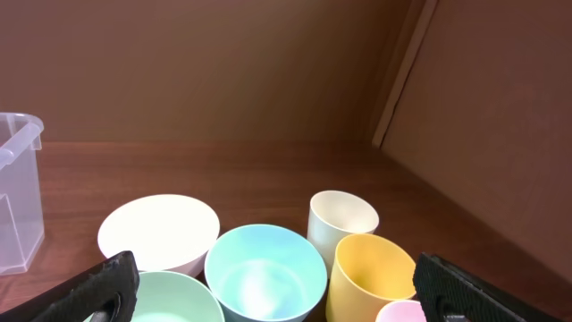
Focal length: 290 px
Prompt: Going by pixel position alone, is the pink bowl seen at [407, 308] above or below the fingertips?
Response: Below.

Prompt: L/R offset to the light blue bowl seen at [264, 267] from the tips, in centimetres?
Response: 2 centimetres left.

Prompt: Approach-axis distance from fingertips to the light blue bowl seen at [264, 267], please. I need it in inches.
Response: 7 inches.

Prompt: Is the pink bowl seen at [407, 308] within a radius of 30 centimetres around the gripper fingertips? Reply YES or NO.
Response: YES.

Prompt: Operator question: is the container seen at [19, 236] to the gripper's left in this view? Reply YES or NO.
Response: YES.

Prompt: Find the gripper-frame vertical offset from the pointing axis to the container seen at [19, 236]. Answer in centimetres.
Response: 11 centimetres down.

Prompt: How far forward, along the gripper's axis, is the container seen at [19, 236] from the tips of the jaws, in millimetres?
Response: 142 millimetres.

